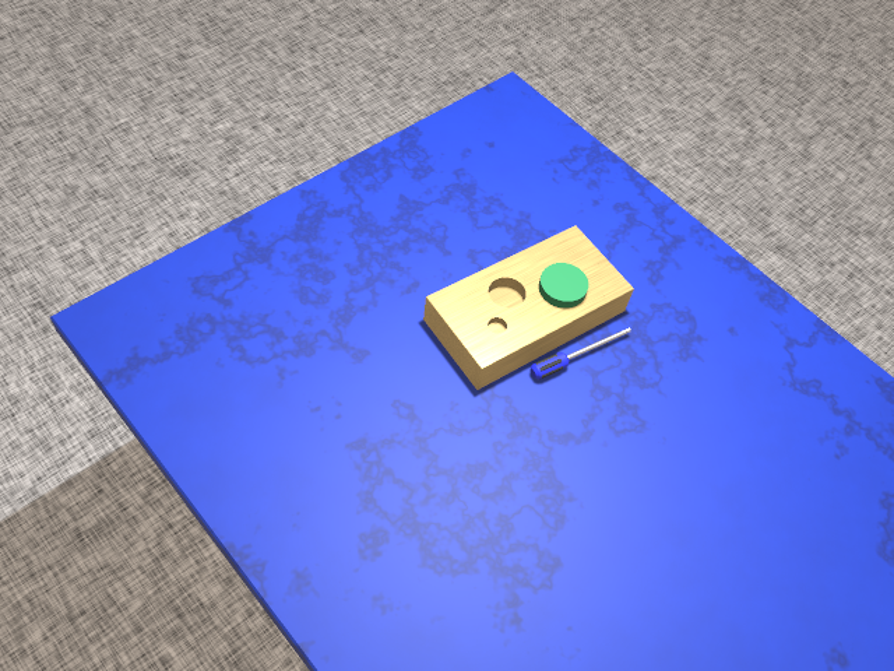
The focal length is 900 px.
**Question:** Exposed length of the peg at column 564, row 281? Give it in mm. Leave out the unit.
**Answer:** 12

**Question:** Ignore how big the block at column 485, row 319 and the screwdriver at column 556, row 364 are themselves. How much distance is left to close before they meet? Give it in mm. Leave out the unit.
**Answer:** 8

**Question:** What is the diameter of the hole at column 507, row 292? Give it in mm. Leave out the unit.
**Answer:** 39

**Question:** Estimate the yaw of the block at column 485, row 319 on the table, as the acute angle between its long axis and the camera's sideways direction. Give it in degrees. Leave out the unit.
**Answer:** 33

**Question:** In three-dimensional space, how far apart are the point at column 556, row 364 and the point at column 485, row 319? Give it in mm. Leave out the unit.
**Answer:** 85

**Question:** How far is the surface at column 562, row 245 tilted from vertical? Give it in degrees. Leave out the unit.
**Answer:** 90

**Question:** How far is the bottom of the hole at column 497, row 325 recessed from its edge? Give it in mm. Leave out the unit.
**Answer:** 9

